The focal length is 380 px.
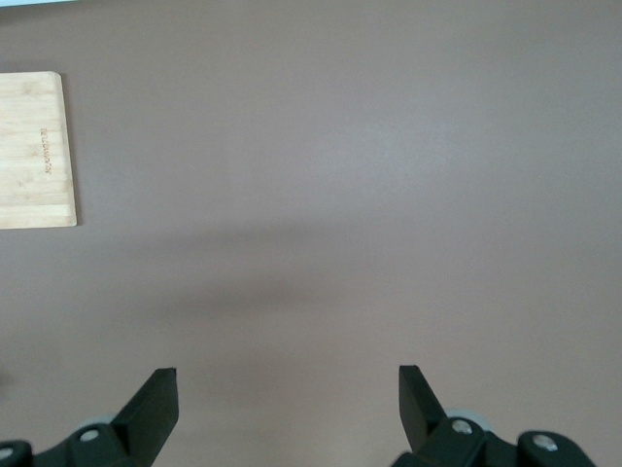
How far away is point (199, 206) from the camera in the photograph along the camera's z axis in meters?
0.60

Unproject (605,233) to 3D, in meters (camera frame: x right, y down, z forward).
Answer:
(0.460, -0.003, 0.586)

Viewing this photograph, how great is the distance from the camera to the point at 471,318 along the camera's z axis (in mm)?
611

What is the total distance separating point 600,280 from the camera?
595mm

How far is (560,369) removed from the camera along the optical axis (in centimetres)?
61.5

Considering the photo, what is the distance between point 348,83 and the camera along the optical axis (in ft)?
1.88

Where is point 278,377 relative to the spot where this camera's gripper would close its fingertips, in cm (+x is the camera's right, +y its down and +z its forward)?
(-4.8, 18.0, 47.1)

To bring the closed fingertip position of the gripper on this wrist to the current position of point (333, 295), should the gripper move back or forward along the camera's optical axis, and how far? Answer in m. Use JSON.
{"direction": "forward", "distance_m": 0.451}

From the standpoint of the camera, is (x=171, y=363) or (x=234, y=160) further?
(x=171, y=363)

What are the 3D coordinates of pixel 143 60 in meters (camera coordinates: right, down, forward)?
(-0.265, -0.271, 0.581)

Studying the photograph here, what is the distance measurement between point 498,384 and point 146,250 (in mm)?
625

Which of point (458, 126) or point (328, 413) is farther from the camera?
point (328, 413)

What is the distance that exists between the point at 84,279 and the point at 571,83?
83.5 centimetres

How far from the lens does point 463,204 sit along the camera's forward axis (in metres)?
0.59

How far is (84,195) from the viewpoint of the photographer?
60.9 centimetres

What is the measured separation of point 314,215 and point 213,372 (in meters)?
0.32

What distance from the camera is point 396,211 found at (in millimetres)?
595

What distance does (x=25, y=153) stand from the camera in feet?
1.94

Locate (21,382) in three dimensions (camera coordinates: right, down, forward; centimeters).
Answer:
(-51.1, 25.9, 65.3)

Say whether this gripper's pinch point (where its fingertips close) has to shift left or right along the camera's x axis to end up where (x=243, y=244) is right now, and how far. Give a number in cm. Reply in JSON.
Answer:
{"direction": "left", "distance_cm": 10.2}

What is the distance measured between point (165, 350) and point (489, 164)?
1.998 ft

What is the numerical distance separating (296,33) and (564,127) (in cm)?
43.3

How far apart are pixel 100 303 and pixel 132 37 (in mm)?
431

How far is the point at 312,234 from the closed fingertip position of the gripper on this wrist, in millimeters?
444
